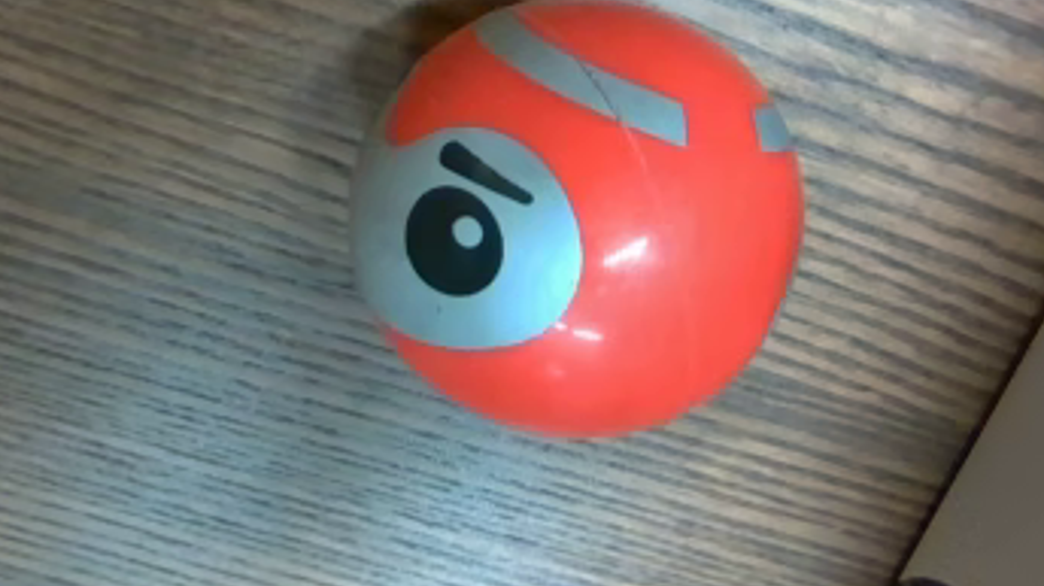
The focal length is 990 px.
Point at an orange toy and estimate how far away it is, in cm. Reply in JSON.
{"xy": [575, 195], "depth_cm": 10.7}
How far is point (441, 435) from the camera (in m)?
0.182
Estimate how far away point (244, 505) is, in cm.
18.9
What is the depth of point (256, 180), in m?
0.165
